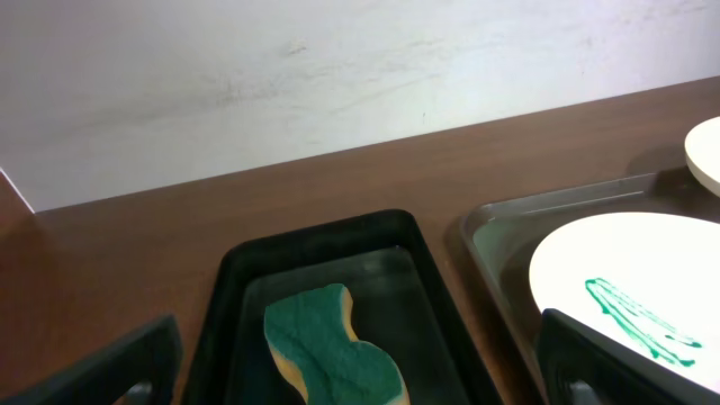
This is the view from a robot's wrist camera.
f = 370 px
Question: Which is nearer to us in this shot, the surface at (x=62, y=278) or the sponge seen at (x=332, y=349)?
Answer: the sponge seen at (x=332, y=349)

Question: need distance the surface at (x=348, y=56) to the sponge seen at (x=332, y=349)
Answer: approximately 445mm

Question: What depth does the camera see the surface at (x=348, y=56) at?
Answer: approximately 556mm

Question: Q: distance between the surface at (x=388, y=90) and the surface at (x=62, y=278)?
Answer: approximately 511mm

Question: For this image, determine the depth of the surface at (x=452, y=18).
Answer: approximately 537mm

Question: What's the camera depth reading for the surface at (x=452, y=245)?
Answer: approximately 354mm

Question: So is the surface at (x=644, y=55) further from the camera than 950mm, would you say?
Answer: no

